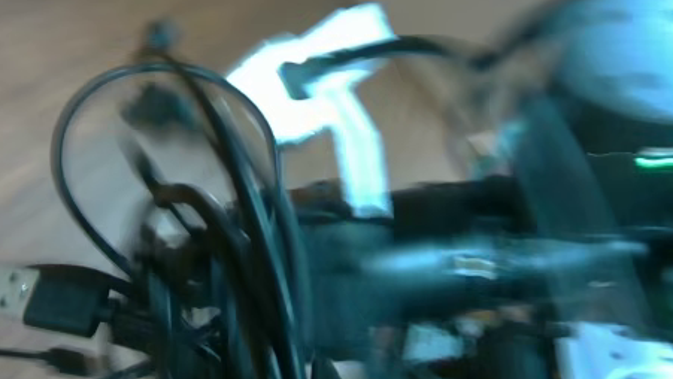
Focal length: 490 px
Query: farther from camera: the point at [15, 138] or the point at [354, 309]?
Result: The point at [15, 138].
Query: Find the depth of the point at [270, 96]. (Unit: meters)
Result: Around 0.170 m.
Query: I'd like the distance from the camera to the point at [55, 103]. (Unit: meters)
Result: Around 0.338 m.
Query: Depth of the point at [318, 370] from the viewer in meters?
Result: Around 0.082 m.
